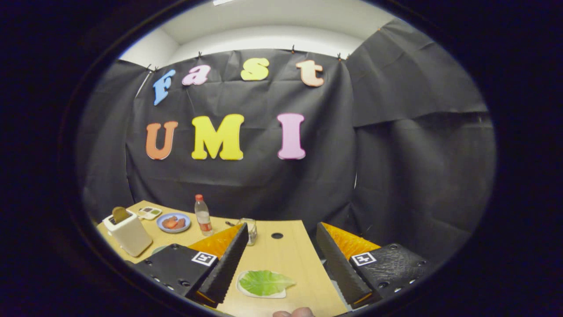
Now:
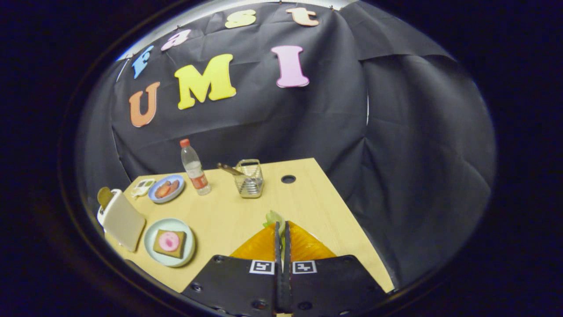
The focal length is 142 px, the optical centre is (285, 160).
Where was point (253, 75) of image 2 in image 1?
[259, 143]
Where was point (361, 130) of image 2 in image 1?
[347, 196]
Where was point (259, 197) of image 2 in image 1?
[252, 246]
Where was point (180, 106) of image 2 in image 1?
[193, 156]
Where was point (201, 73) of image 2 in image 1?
[215, 129]
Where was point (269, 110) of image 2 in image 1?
[269, 176]
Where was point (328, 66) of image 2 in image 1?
[325, 137]
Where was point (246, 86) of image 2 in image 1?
[252, 152]
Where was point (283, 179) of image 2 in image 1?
[273, 235]
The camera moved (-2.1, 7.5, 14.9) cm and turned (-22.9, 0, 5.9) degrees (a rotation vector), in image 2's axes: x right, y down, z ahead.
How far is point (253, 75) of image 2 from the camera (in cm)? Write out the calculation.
Match in image 1: (259, 143)
Lens distortion: too large to triangulate
Depth: about 58.3 cm
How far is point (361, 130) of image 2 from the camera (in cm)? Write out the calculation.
Match in image 1: (347, 196)
Lens distortion: too large to triangulate
Depth: about 71.6 cm
